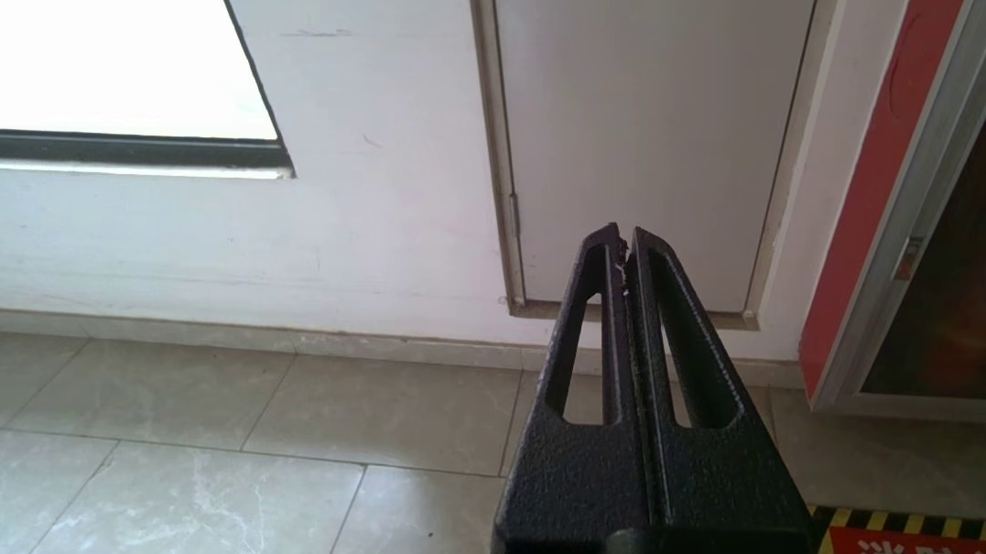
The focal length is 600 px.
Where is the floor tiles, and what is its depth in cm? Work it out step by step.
Location: (259, 476)
Edge pixels: (57, 521), (354, 494)
Size in the image = √((354 - 57)² + (521 - 494)²) = 298 px
True size ≈ 62.2 cm
Distance from the camera = focal length × true size / size in the image = 600 × 62.2 / 298 = 125.2 cm
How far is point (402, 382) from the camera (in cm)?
147.4
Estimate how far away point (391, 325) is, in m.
1.465
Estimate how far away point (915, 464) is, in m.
1.253
